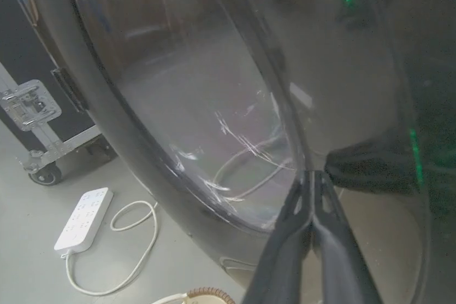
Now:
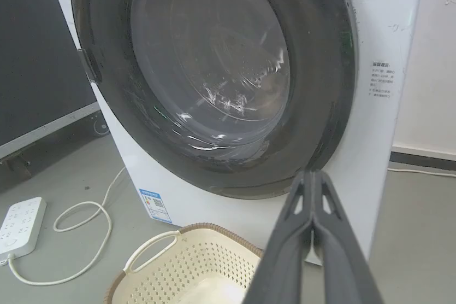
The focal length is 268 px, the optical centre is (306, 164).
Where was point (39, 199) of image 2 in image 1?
[105, 190]
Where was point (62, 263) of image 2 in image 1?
[107, 270]
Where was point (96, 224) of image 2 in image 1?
[145, 228]
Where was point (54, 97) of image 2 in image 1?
hidden
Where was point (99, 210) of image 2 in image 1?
[150, 213]
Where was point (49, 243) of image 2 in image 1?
[104, 242]
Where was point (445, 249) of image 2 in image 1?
out of view
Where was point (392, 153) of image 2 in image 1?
out of view
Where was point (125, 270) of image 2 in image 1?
out of view
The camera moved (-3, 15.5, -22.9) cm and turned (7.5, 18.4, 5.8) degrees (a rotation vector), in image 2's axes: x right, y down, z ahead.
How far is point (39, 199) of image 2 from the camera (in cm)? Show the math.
In image 1: (105, 190)
Lens distortion: too large to triangulate
Depth by eye ≈ 83.8 cm
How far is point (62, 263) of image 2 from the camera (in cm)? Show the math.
In image 1: (107, 270)
Lens distortion: too large to triangulate
Depth by eye ≈ 67.2 cm
